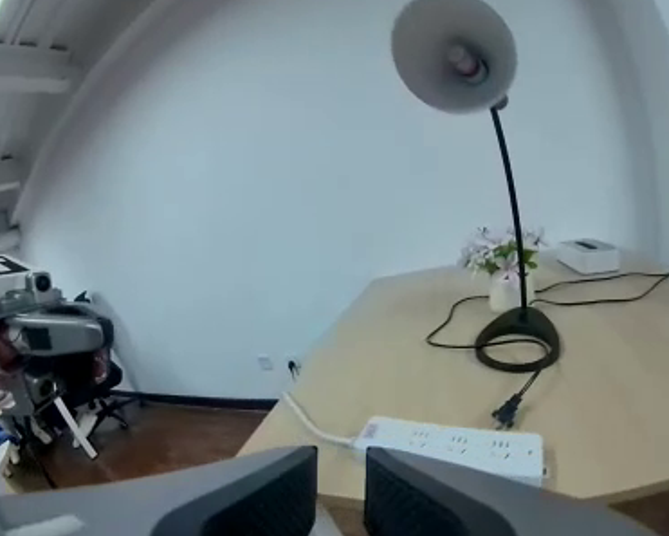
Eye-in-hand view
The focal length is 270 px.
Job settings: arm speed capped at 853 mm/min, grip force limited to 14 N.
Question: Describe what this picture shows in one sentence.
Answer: A gripper faces a light wooden table holding a desk lamp, a power strip, an unplugged cord, a pot of flowers and a small white box, with robotic equipment off to the left.

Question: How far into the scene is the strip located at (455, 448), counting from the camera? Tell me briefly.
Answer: Looks like 0.220 metres.

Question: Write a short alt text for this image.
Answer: Robot gripper in front of a table with a desk lamp and a white power strip.

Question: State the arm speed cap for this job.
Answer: 853 mm/min

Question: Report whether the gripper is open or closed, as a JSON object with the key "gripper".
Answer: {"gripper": "open"}

